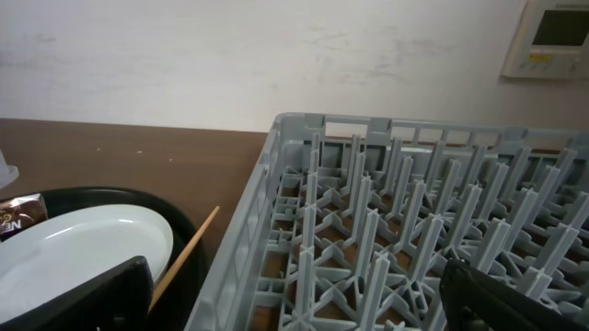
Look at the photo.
camera to pixel (447, 294) distance pls
Use m.

0.092

i need the depth for pixel (244, 154)
Use m.

0.539

What's the camera's distance to pixel (527, 185)? Use m.

0.424

Does the camera see pixel (175, 77) at a greater distance than pixel (335, 256)?

yes

In this photo, does pixel (406, 276) lie less than 0.1 meters from the point the shot was taken from?

no

Guess how far pixel (341, 245) is from the lens. Use m.

0.323

